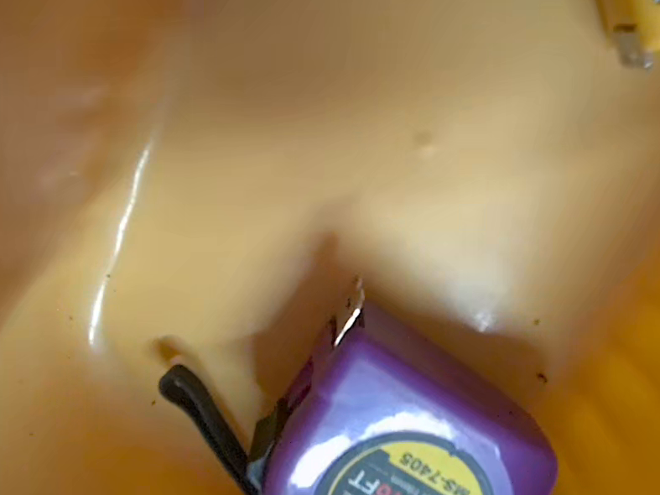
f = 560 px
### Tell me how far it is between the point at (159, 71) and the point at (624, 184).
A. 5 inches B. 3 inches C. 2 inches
A. 5 inches

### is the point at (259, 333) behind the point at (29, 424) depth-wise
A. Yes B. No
A. Yes

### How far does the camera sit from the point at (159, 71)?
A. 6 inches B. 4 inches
A. 6 inches

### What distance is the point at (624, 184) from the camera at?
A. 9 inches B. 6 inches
B. 6 inches

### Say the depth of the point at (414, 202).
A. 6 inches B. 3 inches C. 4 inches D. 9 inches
A. 6 inches

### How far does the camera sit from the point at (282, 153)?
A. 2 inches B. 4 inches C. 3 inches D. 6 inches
D. 6 inches

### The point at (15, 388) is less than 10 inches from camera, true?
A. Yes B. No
A. Yes

